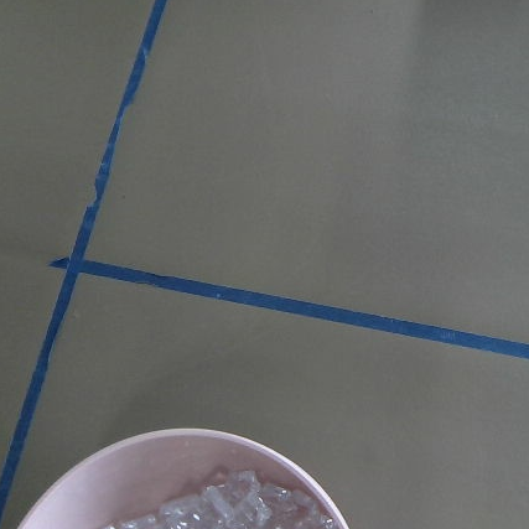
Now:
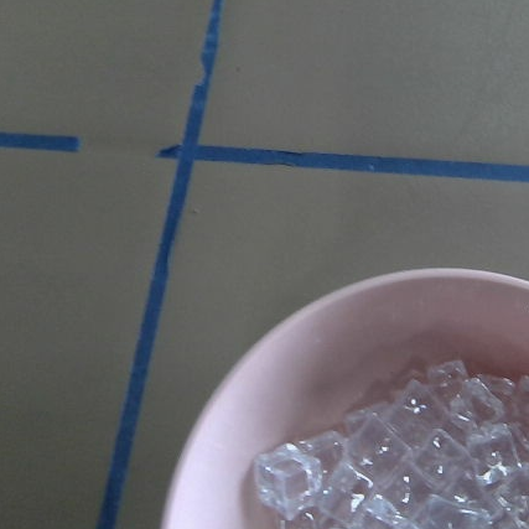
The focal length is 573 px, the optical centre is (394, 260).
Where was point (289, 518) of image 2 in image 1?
out of view
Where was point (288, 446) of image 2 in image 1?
[110, 528]
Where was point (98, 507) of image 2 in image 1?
out of view
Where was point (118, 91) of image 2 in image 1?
[24, 204]
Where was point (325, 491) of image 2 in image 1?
out of view
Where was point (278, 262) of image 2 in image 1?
[135, 366]
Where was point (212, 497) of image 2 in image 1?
out of view
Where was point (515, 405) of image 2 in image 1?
[284, 513]
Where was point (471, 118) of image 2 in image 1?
[303, 262]
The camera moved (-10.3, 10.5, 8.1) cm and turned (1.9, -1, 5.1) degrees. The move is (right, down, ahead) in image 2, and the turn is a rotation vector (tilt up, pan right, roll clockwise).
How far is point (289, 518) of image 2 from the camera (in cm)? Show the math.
In image 1: out of view, so can't triangulate
Depth ≈ 25.4 cm
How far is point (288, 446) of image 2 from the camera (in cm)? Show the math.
In image 1: (110, 528)
Lens distortion: small
Without the rotation = (110, 528) rotated by (-1.9, 1, -5.1) degrees = (144, 573)
Disparity in x = 144 - 288 = -144 px
Pixels from centre = 144 - 394 = -250 px
Depth = (focal length * move right - pixels from centre * move ahead) / disparity = (573 * (-10.3) - (-250) * 8.1) / (-144) = (-5901.9 - (-2025)) / (-144) = -3876.9 / (-144) = 26.9 cm
